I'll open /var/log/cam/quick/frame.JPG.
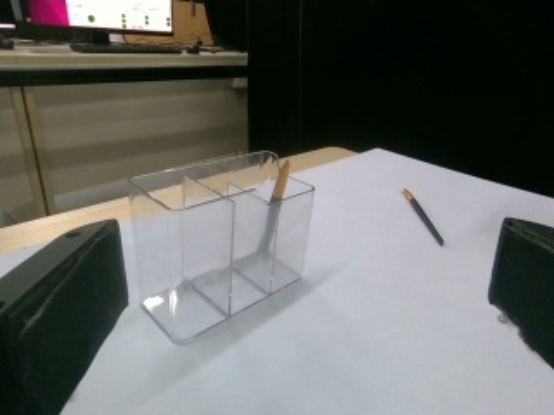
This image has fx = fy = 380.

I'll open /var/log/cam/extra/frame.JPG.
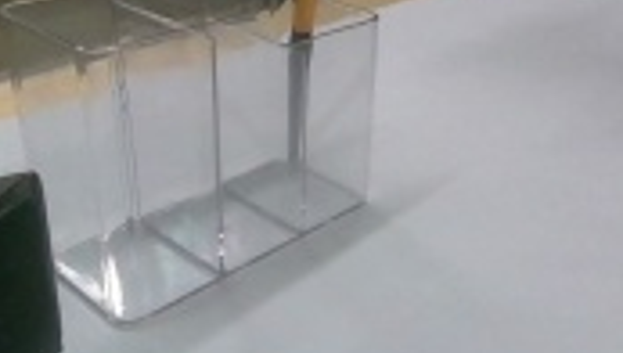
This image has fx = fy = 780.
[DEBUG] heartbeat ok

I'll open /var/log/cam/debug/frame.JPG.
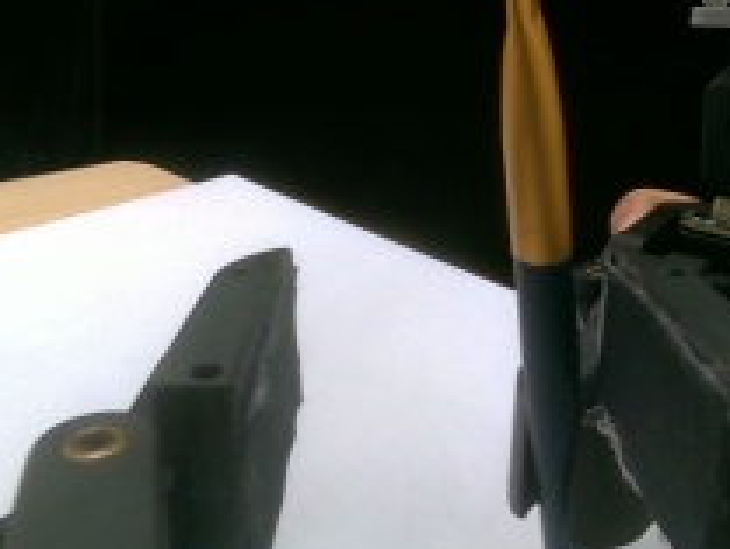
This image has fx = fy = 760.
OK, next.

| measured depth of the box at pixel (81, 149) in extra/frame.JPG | 0.25 metres |
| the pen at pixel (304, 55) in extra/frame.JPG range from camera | 0.28 metres |
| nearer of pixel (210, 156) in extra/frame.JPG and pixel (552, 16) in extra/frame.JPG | pixel (210, 156) in extra/frame.JPG |
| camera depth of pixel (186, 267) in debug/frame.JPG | 0.46 metres |
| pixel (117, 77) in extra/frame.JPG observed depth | 0.23 metres |
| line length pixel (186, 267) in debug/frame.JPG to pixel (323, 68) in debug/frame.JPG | 0.95 metres |
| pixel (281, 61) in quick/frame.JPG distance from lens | 1.48 metres |
